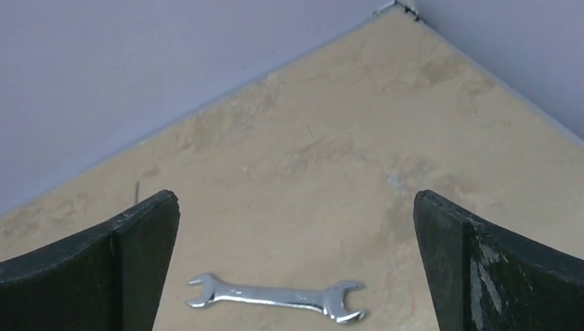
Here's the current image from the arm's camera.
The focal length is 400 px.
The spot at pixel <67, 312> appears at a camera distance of 8.0 cm.
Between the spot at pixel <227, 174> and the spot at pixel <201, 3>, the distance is 21.7 cm.
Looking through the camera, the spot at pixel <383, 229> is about 36.6 cm away.
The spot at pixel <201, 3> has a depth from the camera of 49.9 cm.
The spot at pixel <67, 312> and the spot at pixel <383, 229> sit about 31.5 cm from each other.
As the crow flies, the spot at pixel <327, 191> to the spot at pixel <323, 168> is 3.1 cm.
